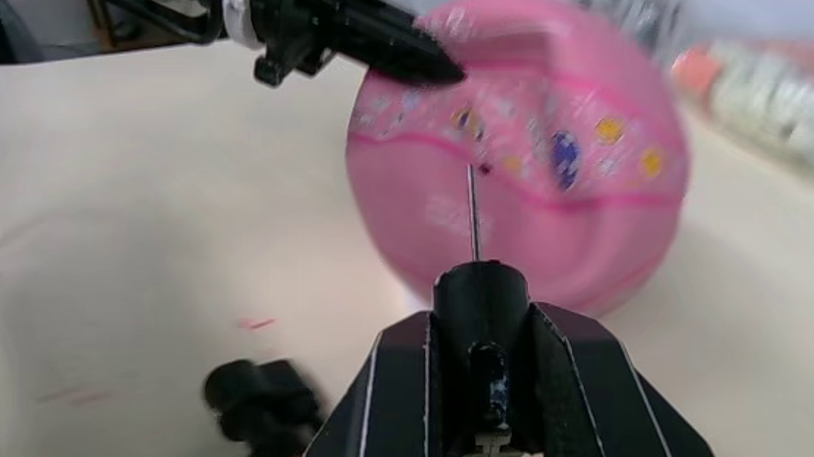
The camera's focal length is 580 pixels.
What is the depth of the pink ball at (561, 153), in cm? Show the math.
Physical span ~ 16.4 cm
Edge pixels: (349, 136), (688, 164)
Span in the image = sqrt((688 - 349)**2 + (164 - 136)**2) = 340 px
Depth = focal length * physical span / span in the image = 580 * 16.4 / 340 = 28.0 cm
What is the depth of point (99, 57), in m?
0.63
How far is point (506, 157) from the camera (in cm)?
27.1
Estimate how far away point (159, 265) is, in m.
0.35
